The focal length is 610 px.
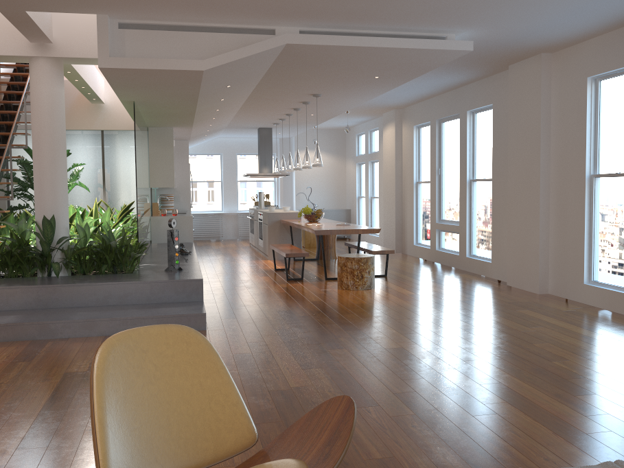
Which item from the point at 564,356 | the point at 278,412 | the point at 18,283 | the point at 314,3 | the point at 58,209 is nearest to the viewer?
the point at 278,412

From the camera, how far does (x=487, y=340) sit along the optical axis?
4.88m

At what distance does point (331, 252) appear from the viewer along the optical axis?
1062 cm

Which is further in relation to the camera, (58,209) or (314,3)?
(58,209)

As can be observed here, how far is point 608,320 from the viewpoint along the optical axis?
556cm

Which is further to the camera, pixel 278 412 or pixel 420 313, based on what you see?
pixel 420 313

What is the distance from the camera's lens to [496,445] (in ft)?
9.52

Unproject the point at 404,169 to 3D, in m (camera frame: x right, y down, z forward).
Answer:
(1.72, -1.21, 11.32)

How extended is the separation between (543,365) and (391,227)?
300 inches

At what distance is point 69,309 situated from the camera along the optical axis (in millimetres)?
5544

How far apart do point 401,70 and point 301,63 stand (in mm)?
1175

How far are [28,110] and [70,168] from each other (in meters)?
1.57

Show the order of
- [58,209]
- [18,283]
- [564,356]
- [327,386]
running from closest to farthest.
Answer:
1. [327,386]
2. [564,356]
3. [18,283]
4. [58,209]

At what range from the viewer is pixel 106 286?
18.7 feet

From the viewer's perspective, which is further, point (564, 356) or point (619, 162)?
point (619, 162)

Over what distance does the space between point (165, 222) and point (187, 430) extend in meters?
8.22

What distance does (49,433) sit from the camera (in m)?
3.09

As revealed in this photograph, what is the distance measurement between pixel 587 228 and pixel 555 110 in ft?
4.57

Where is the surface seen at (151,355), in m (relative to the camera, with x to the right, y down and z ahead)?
(-0.56, 0.42, 2.13)

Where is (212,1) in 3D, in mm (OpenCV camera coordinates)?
(-781, -1827, 4749)

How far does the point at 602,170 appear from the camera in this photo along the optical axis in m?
6.22

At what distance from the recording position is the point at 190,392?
2.13 meters

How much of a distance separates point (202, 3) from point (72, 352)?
2902 millimetres
